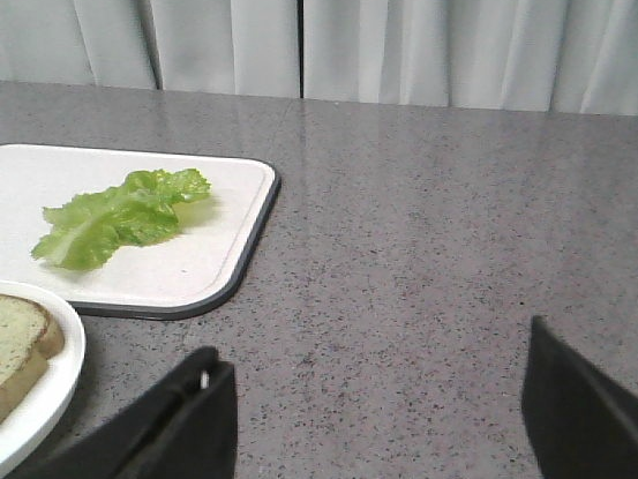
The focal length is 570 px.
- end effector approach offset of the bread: 200 mm.
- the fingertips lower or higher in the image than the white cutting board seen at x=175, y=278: Lower.
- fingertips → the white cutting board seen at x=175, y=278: 341 mm.
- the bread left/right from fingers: Left by 205 mm.
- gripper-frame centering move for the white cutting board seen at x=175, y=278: Left by 147 mm, down by 114 mm.
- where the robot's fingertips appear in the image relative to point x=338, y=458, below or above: Above.
